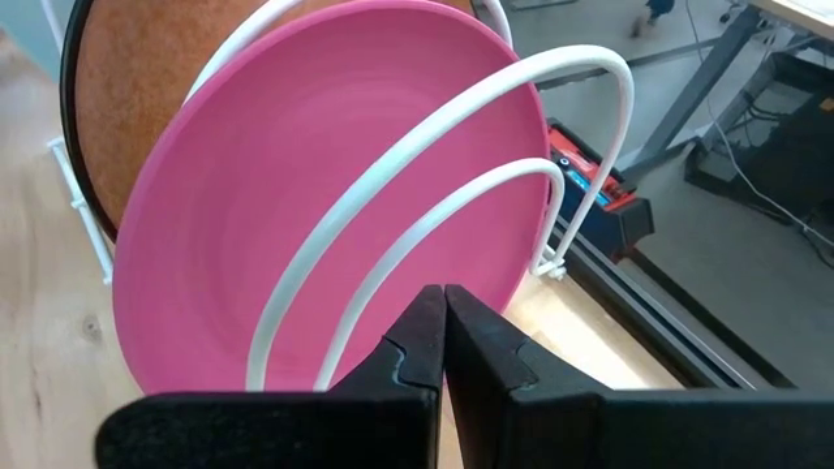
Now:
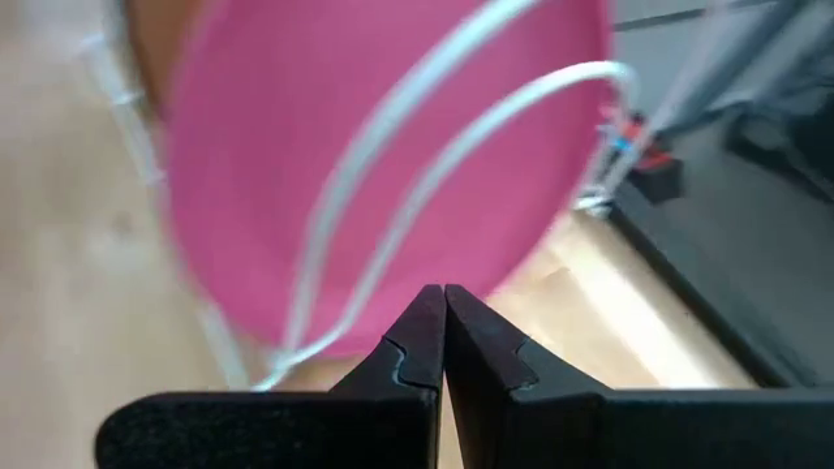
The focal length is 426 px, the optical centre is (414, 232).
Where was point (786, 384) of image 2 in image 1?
hidden
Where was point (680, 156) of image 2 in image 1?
[644, 195]
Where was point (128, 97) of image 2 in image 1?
hidden
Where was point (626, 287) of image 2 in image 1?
[599, 342]
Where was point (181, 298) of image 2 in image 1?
hidden
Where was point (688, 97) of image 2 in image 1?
[645, 137]
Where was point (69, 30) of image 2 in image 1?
[35, 132]
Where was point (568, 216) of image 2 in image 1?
[532, 278]
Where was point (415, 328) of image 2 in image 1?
on the gripper
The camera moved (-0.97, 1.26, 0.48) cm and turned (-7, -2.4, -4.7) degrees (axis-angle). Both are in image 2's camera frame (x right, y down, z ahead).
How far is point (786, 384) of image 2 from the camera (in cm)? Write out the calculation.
Same point in image 1: hidden, so can't triangulate
Depth: about 23.5 cm
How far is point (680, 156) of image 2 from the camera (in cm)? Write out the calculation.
Same point in image 1: (644, 195)
Lens distortion: small
With the camera's turn undone = (644, 195) rotated by (7, 2.4, 4.7) degrees = (676, 161)
Shift in y = 161 - 156 = 5 px, too small to triangulate
Depth: about 169.6 cm
